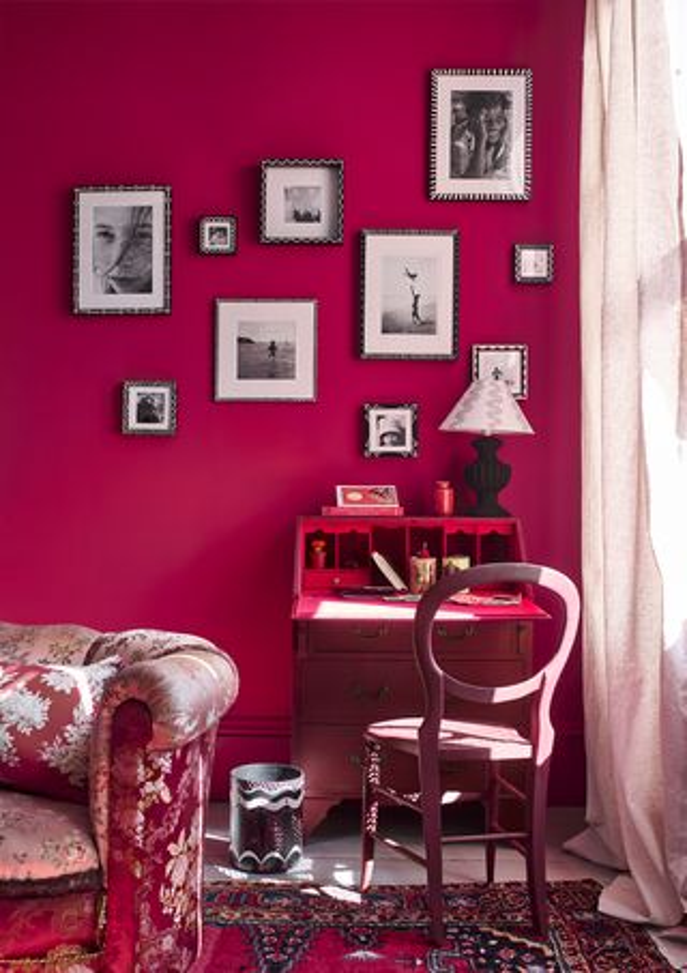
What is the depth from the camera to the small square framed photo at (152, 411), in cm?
385.7
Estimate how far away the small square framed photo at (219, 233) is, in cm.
384.6
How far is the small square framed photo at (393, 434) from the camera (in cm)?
385.4
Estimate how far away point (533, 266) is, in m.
3.83
